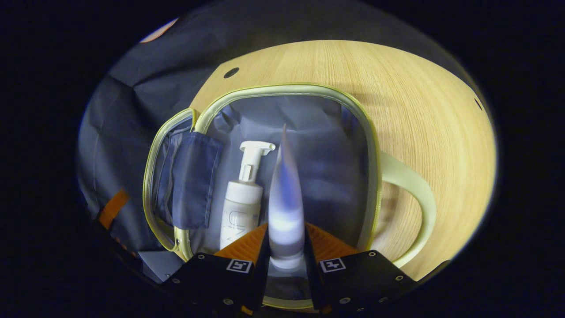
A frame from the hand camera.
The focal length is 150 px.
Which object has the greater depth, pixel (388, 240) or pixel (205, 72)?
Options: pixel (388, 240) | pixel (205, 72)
pixel (205, 72)
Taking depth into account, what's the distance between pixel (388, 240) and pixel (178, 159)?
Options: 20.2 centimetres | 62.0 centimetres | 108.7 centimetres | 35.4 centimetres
35.4 centimetres
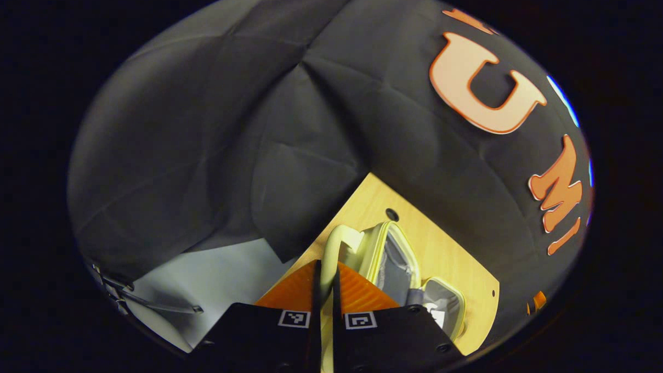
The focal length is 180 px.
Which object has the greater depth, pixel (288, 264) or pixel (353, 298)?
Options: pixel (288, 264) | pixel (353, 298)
pixel (288, 264)
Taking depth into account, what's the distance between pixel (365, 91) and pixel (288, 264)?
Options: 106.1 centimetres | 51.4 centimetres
106.1 centimetres
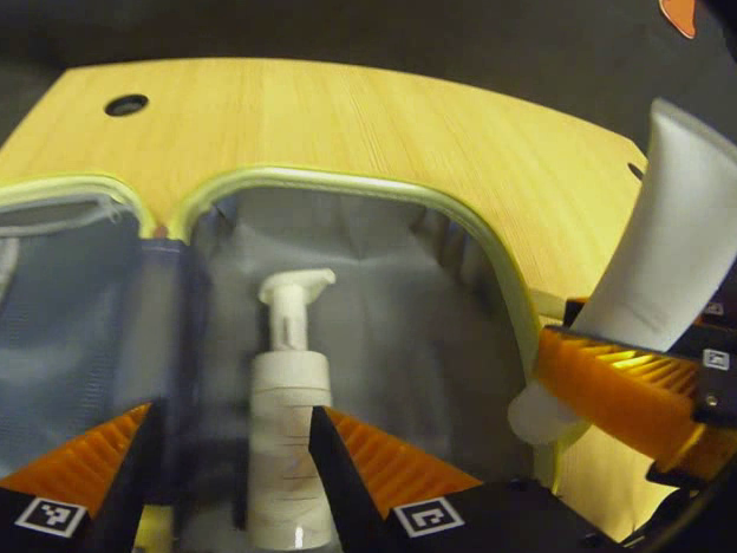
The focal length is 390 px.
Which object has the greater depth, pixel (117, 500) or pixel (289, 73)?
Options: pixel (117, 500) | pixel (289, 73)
pixel (289, 73)
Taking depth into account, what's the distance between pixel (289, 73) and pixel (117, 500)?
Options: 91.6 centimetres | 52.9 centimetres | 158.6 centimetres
52.9 centimetres
